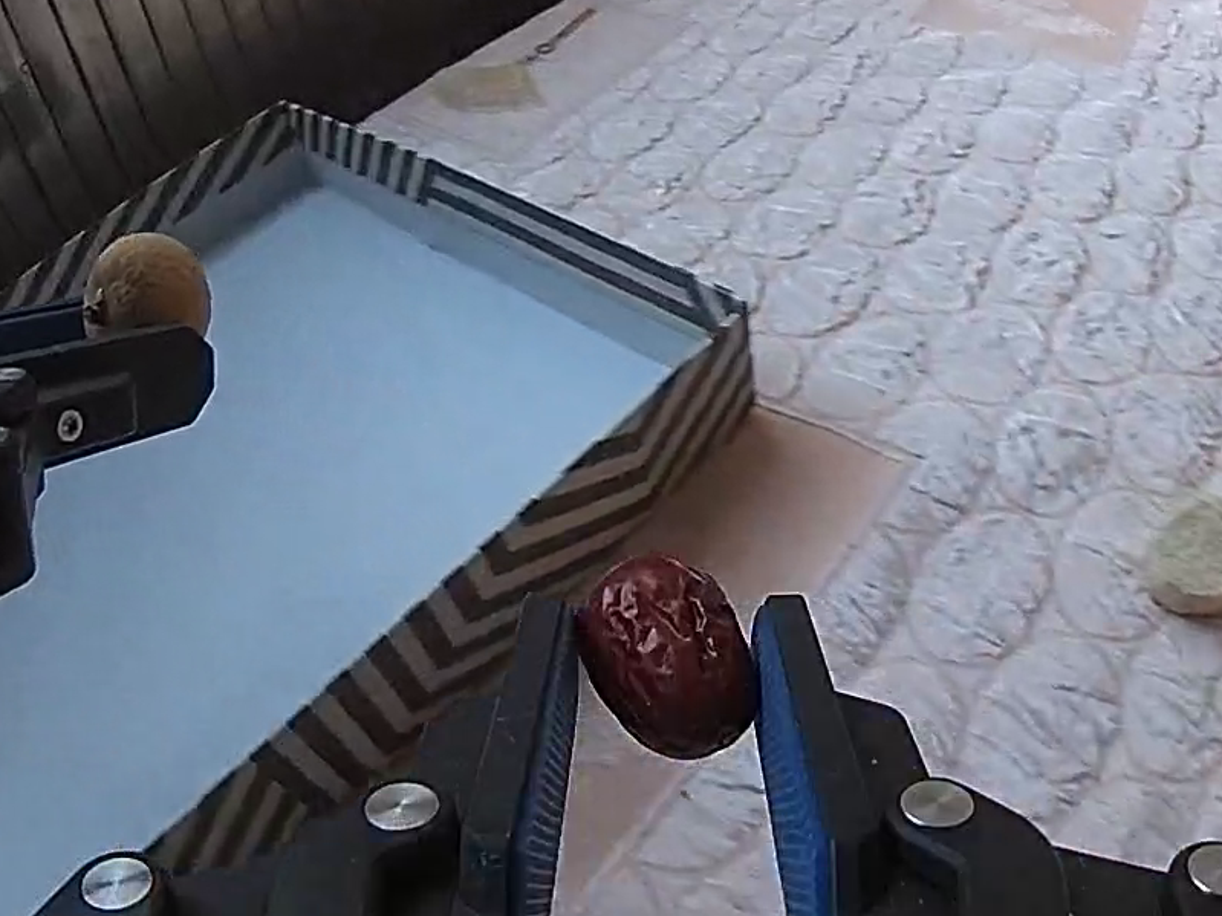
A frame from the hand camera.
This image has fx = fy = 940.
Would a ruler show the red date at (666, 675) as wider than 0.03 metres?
no
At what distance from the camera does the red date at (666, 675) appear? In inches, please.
4.3
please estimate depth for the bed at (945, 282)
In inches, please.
10.8
